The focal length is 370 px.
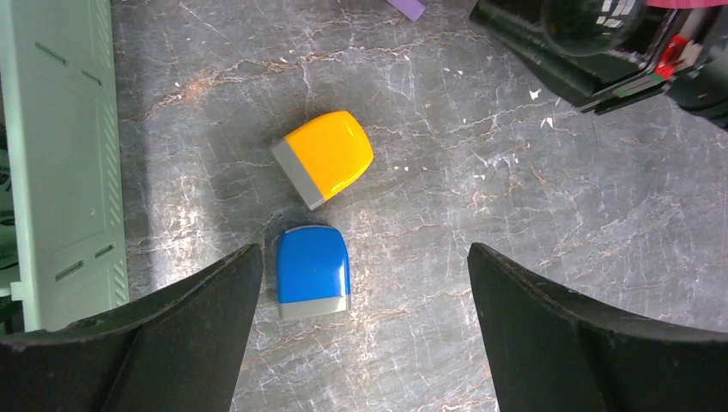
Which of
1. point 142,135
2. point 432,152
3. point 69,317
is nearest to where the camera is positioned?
point 69,317

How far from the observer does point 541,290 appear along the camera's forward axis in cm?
9.6

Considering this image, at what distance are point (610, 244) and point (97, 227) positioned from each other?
0.36 meters

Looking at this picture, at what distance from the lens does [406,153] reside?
0.25 metres

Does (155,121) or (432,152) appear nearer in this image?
(155,121)

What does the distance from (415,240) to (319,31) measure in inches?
5.82

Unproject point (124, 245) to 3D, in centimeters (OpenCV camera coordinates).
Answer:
(-13.5, 2.1, 20.2)

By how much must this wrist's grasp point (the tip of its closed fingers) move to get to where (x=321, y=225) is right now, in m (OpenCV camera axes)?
(-0.029, -0.007, 0.087)

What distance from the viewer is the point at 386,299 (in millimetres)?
255

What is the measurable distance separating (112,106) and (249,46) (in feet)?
0.26

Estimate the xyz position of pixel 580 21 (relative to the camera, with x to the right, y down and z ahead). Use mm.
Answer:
(93, -82, 161)

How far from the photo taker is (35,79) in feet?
0.40

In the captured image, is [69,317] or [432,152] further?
[432,152]

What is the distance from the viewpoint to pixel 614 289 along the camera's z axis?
322 millimetres

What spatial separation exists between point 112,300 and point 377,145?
16.9 cm

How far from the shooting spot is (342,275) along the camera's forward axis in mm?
221

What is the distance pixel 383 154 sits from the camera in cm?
24.5

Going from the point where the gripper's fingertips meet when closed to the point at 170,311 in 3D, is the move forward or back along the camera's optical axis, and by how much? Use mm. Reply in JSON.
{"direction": "back", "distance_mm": 66}

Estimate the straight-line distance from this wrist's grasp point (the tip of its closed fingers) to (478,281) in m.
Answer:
0.04

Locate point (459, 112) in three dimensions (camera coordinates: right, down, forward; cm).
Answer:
(6.3, -6.6, 25.9)

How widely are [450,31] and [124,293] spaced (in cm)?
25.5

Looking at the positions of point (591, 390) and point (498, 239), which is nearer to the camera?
point (591, 390)

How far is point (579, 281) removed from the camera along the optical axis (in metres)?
0.31

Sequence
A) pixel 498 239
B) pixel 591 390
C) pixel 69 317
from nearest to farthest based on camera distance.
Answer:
pixel 591 390 → pixel 69 317 → pixel 498 239

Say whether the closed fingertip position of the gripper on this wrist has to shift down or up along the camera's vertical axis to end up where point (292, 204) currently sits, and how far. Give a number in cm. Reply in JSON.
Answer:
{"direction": "up", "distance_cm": 2.0}

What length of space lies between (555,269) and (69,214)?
312 mm

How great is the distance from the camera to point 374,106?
0.786 feet
